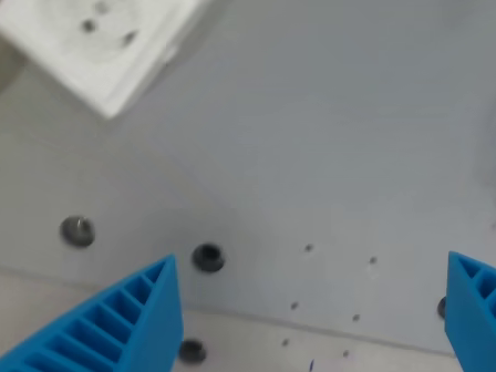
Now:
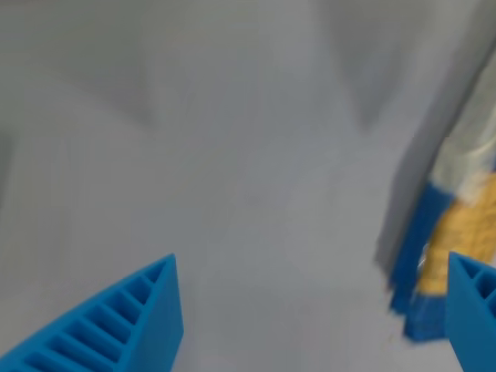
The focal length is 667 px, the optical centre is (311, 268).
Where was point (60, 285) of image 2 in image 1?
[252, 92]
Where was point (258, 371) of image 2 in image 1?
[377, 221]
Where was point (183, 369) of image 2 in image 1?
[319, 199]
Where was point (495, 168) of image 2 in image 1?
out of view
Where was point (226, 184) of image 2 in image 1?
[425, 53]
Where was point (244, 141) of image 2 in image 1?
[455, 21]
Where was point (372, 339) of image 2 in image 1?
[478, 223]
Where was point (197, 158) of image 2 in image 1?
[412, 23]
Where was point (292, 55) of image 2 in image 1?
out of view
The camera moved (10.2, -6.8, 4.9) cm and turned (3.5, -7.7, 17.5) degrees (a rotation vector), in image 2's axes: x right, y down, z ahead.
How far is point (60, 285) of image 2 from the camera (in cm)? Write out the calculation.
In image 1: (252, 92)
Lens distortion: small
Without the rotation = (252, 92) rotated by (-3.5, 7.7, -17.5) degrees = (298, 147)
Parallax in x = 298 - 60 = 238 px
Pixels from centre = 298 - 311 = -13 px
Depth = (focal length · move right - pixels from centre · move ahead) / parallax = (667 · 10.2 - (-13) · 4.9) / 238 = (6803.4 - (-63.7)) / 238 = 6867.1 / 238 = 28.9 cm
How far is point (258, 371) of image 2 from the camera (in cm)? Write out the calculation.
In image 1: (377, 221)
Lens distortion: small
Without the rotation = (377, 221) rotated by (-3.5, 7.7, -17.5) degrees = (456, 229)
Parallax in x = 456 - 258 = 198 px
Pixels from centre = 456 - 311 = 145 px
Depth = (focal length · move right - pixels from centre · move ahead) / parallax = (667 · 10.2 - 145 · 4.9) / 198 = (6803.4 - 710.5) / 198 = 6092.9 / 198 = 30.8 cm
